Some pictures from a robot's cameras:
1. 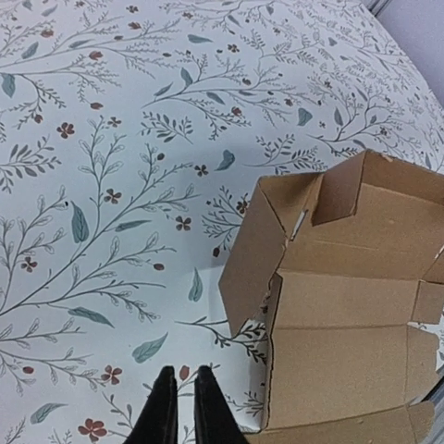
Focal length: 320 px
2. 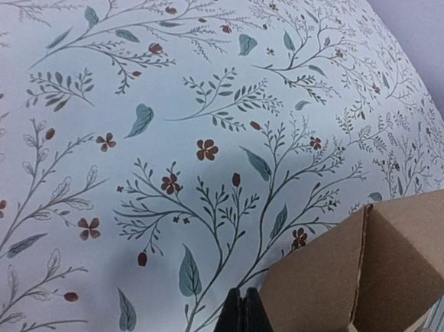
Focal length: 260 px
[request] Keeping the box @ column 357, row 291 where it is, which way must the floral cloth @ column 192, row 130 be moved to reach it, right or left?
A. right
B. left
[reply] A. right
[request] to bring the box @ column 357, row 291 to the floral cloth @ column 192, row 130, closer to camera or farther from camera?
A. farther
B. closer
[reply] A. farther
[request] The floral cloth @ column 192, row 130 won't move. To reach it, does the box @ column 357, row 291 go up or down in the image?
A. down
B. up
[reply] B. up
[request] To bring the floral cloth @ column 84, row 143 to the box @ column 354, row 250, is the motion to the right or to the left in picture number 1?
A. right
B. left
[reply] A. right
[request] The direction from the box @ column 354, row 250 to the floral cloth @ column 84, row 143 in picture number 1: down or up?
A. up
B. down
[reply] A. up
